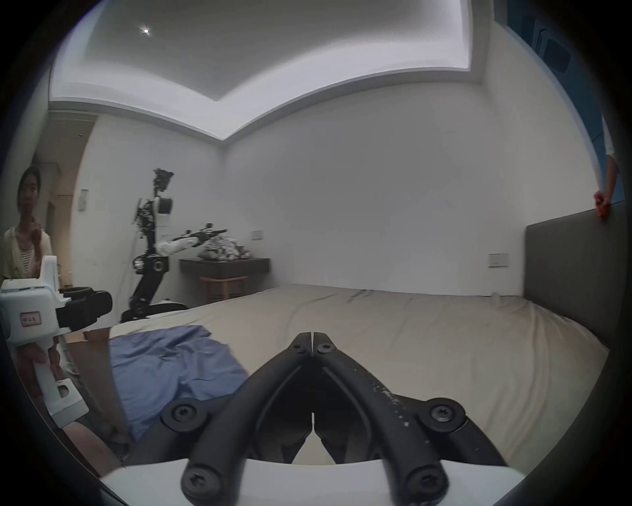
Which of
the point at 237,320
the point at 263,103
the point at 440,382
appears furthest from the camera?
the point at 263,103

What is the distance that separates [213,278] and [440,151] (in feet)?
6.82

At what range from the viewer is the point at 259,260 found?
5.726ft

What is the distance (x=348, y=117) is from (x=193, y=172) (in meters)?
1.96

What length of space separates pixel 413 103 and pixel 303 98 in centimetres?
107.3

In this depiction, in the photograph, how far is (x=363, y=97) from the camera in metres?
1.32

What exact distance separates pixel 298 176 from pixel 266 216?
52.9cm

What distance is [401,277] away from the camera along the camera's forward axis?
4.171 ft

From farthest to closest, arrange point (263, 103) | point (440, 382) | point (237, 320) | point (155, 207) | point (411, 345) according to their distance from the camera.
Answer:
1. point (263, 103)
2. point (155, 207)
3. point (237, 320)
4. point (411, 345)
5. point (440, 382)

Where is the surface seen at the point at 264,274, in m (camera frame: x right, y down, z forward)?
(-0.548, 0.225, 1.915)

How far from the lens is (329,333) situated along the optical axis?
2.290 ft

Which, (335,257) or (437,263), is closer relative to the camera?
(437,263)

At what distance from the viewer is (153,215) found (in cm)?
103.5

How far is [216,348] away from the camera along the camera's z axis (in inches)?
20.22

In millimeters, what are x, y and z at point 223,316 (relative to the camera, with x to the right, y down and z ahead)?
(-464, 317, 833)

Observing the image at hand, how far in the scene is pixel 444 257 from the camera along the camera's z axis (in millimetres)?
1117

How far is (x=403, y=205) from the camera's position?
124.6 centimetres

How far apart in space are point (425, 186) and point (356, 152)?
624 millimetres

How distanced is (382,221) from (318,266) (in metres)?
0.65

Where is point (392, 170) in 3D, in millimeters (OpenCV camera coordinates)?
(583, -636, 1269)

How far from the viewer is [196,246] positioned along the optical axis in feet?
4.23

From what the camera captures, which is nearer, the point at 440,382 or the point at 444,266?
the point at 440,382
